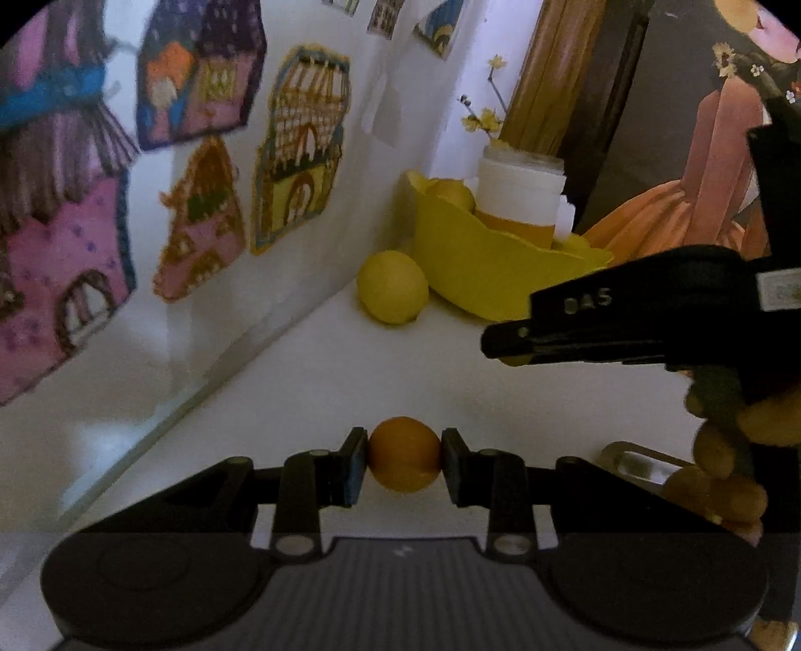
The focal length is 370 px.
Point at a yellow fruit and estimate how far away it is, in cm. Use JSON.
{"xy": [390, 283], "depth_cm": 27.4}
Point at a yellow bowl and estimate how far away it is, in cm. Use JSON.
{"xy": [488, 272], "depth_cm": 29.3}
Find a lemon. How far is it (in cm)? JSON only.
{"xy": [449, 186], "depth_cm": 33.5}
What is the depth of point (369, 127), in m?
0.221
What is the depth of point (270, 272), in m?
0.185
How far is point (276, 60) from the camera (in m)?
0.110
